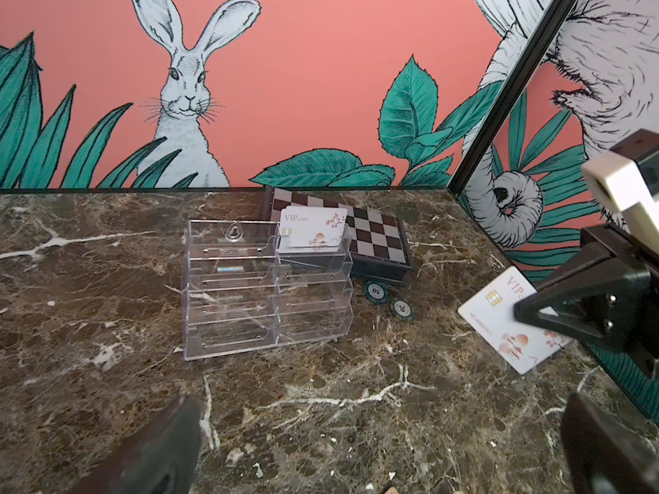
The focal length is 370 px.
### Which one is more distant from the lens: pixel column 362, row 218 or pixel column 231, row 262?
Of pixel column 362, row 218 and pixel column 231, row 262, the more distant from the viewpoint is pixel column 362, row 218.

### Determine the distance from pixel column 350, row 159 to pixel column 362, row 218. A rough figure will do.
The vector from pixel column 350, row 159 to pixel column 362, row 218 has a length of 0.17 m.

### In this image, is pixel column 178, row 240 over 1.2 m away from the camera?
no

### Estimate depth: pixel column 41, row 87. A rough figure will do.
By my estimate, pixel column 41, row 87 is 0.47 m from the camera.

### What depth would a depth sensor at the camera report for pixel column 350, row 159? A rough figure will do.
The depth of pixel column 350, row 159 is 0.76 m.

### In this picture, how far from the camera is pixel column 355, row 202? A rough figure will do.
By my estimate, pixel column 355, row 202 is 0.73 m from the camera.

